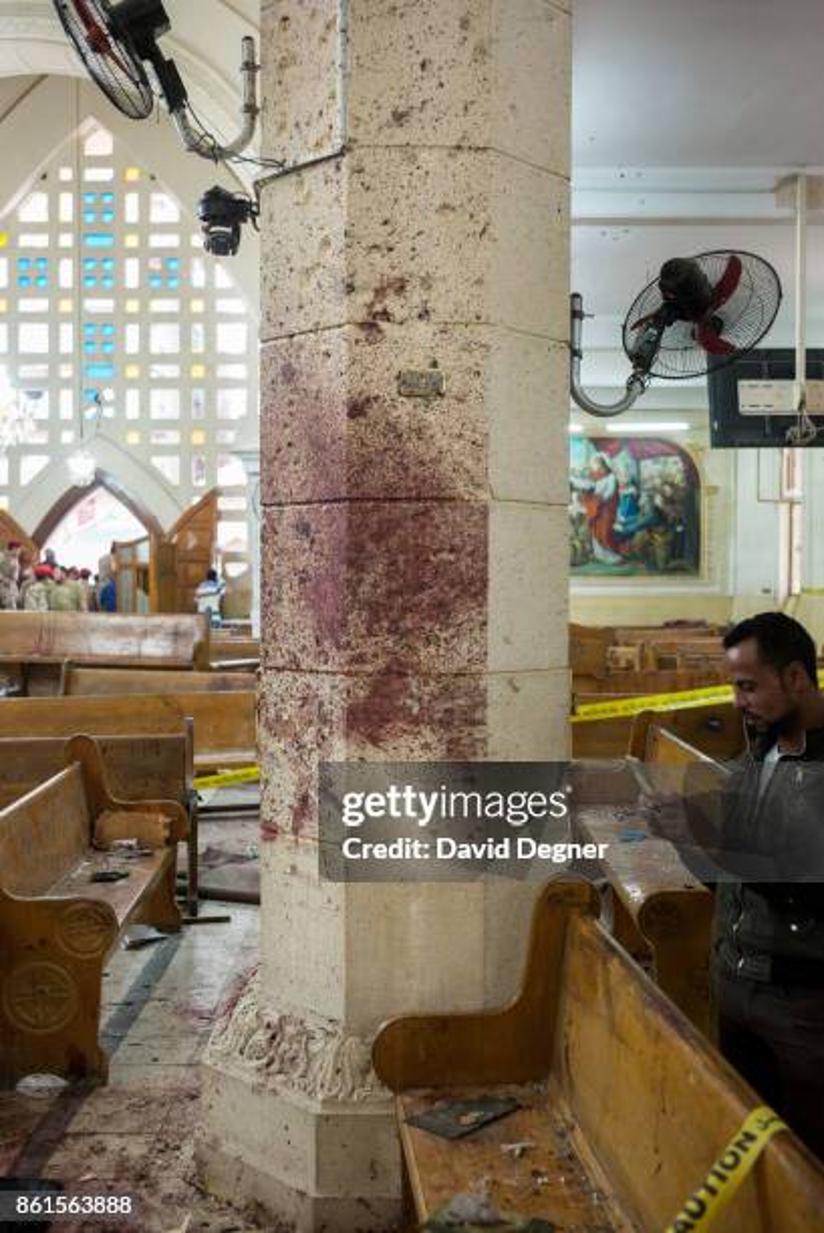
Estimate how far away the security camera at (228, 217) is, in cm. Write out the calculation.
Edges: (221, 186), (221, 257)
True size: about 29.8 cm
Size in the image = 257 - 186 = 71 px
Focal length: about 1270 px
Distance from the camera = focal length * true size / size in the image = 1270 * 29.8 / 71 = 533.0 cm
